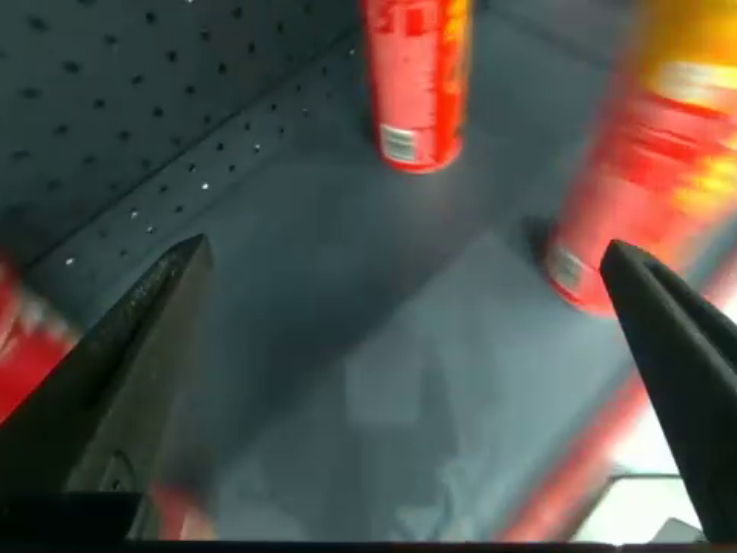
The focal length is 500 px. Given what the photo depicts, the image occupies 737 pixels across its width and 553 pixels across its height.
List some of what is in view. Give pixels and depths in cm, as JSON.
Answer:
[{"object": "back can", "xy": [416, 77], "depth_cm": 28.5}]

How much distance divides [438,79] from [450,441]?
20.4 cm

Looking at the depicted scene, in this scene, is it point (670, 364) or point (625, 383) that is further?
point (625, 383)

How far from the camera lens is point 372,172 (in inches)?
14.61

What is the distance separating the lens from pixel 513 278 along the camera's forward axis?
321mm

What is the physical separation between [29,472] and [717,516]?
104mm

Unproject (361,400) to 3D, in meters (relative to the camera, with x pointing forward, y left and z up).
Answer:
(0.295, 0.004, -0.072)

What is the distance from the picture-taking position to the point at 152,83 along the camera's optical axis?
0.287m

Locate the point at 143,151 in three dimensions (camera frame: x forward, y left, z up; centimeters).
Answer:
(30.8, 13.7, 7.6)

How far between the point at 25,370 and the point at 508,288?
26.6cm

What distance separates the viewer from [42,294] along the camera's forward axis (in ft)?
1.031

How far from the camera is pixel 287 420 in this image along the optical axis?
29.3cm

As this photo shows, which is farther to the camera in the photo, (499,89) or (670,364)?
(499,89)

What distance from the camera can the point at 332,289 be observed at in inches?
12.99

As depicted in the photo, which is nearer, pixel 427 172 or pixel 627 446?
pixel 627 446

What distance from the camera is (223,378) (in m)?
0.309

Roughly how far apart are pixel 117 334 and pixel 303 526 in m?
0.214

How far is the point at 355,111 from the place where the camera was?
0.400 meters
